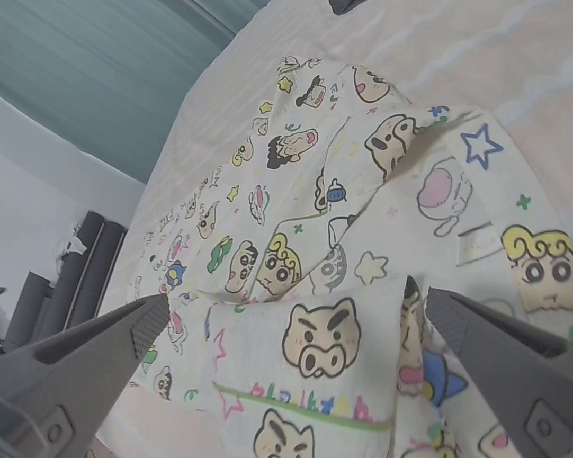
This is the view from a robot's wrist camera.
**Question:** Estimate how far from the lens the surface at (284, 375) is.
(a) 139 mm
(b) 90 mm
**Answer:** a

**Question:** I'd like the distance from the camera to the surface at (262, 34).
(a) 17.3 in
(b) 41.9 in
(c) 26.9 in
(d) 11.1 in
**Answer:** c

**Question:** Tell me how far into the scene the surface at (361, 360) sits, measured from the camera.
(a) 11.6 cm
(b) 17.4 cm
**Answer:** a

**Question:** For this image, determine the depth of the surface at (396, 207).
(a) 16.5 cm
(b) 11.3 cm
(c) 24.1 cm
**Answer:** a

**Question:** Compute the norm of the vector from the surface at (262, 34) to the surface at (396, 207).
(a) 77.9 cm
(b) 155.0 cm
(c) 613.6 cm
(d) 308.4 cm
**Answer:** a

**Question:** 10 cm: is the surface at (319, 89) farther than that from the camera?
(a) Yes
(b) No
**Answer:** a

